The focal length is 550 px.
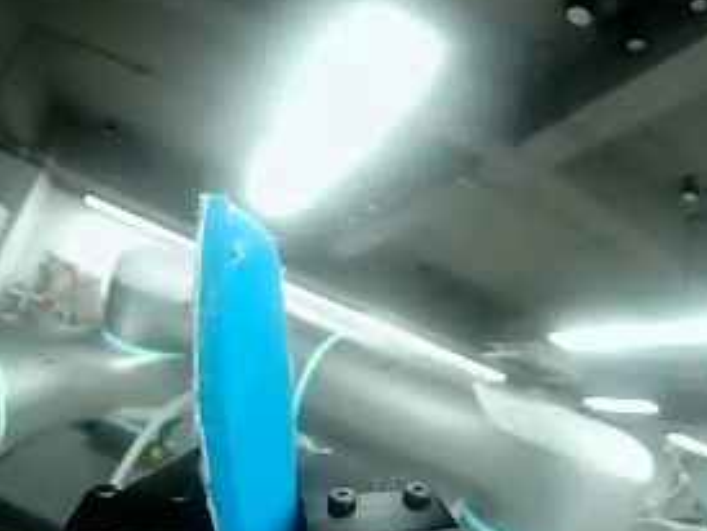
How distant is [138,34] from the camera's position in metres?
3.686

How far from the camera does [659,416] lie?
21.870ft

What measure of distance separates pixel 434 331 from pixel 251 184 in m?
2.716

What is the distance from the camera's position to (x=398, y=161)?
4.052m

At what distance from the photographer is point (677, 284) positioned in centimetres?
403.9

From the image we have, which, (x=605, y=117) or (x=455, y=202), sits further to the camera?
(x=455, y=202)

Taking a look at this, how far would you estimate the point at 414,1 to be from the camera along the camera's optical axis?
2.636m

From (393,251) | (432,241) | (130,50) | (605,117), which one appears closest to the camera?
(605,117)

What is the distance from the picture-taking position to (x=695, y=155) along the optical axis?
2.881 metres

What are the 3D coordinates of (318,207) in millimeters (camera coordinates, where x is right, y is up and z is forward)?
(-323, 545, 5119)

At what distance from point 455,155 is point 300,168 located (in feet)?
3.677

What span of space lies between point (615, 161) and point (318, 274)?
366.5cm

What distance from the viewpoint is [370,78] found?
88.40 inches

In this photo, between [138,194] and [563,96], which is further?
[138,194]

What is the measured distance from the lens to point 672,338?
12.359 feet

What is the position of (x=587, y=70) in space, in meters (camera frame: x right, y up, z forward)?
(1.234, 0.968, 2.504)

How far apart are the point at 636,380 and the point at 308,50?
555.7 cm
